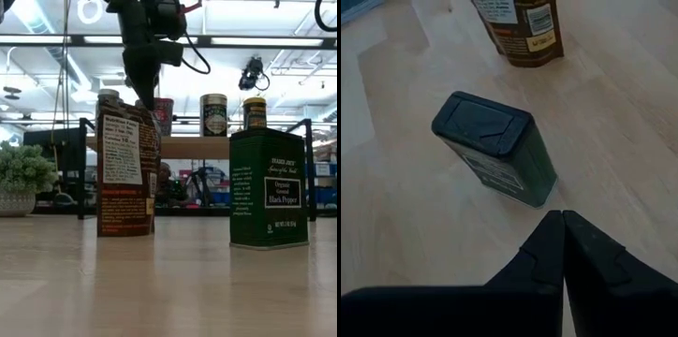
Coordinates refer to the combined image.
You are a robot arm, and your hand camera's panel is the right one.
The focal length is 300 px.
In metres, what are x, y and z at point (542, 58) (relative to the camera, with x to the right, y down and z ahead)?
(0.031, -0.102, 0.280)

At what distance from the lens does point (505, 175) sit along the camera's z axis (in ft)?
0.616

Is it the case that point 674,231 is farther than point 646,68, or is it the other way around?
point 646,68

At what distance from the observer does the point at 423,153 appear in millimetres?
283

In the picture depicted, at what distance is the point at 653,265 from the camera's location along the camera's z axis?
0.185 meters

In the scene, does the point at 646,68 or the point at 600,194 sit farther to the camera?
the point at 646,68

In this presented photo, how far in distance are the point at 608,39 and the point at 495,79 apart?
0.113m

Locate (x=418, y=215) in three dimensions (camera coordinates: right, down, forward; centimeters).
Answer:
(-7.4, 3.9, 25.5)

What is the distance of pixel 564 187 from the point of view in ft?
0.744

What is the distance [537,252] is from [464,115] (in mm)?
119

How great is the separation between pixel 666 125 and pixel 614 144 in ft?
0.136

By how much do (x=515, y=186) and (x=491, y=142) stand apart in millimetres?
49

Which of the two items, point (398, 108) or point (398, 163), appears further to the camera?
point (398, 108)

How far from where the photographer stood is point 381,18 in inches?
15.86

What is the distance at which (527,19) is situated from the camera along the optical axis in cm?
24.4

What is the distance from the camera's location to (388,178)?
0.926 ft

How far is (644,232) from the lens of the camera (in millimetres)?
195
